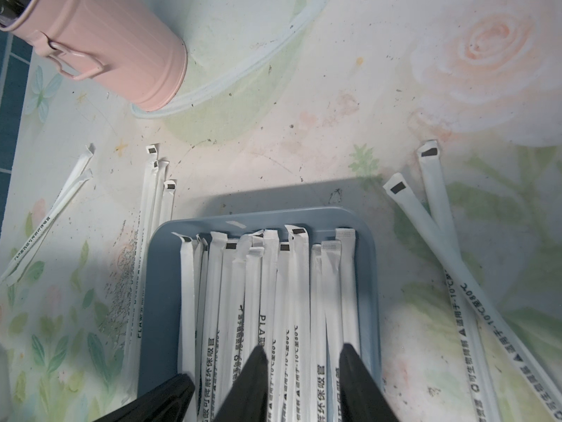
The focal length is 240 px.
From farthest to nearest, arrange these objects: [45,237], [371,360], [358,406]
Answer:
[45,237], [371,360], [358,406]

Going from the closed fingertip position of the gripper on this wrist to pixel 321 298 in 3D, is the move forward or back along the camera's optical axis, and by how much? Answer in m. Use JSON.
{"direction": "forward", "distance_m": 0.082}

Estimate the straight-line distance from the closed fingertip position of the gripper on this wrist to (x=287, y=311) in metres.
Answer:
0.091

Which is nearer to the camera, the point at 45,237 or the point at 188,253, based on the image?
the point at 188,253

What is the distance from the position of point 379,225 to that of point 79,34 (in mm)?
285

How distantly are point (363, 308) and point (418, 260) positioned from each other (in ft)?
0.164

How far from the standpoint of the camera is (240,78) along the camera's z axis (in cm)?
25.1

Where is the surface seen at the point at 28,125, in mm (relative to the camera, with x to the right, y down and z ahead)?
(-429, -136, 441)

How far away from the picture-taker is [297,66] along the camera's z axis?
224 mm

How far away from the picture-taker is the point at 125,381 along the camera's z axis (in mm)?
259

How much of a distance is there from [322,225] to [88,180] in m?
0.337

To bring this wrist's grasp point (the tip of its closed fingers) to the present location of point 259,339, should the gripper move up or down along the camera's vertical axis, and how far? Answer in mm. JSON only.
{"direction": "down", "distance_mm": 41}

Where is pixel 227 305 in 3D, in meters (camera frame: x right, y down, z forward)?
(-0.045, 0.075, 0.205)

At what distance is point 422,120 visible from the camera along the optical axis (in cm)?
17.0

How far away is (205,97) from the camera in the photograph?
0.882ft

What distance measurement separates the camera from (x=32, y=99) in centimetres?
44.8

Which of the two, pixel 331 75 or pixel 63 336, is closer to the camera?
pixel 331 75

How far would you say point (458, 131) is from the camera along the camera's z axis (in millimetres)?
159

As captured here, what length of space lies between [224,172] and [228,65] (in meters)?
0.110

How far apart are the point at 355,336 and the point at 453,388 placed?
0.211 feet

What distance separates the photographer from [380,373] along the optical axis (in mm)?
155

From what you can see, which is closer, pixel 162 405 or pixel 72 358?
pixel 162 405

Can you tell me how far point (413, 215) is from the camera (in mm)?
162

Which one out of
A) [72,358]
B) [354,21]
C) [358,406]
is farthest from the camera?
[72,358]

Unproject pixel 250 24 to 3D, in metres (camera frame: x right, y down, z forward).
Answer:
(-0.031, -0.182, 0.256)

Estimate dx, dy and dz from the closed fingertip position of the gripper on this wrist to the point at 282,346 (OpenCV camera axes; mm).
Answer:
(-5, 43, 86)

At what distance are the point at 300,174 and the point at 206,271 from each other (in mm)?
117
